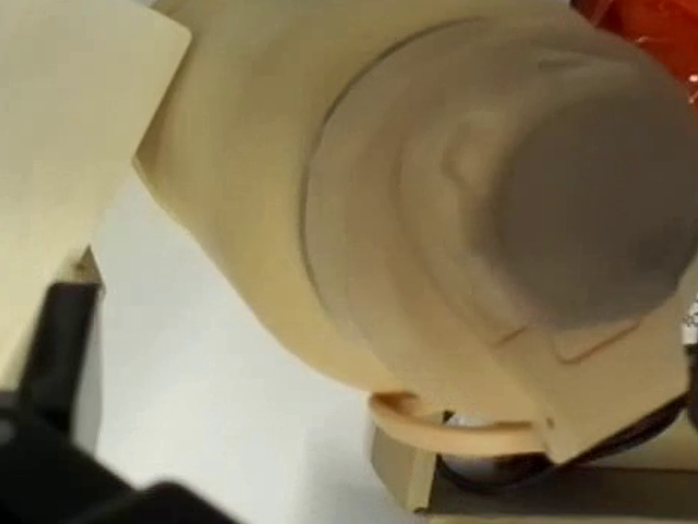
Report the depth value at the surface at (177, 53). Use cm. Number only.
27.1

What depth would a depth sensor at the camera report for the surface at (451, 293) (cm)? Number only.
18.5

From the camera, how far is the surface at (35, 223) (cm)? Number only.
27.1

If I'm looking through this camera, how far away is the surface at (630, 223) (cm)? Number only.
18.4

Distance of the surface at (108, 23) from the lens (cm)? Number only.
26.4

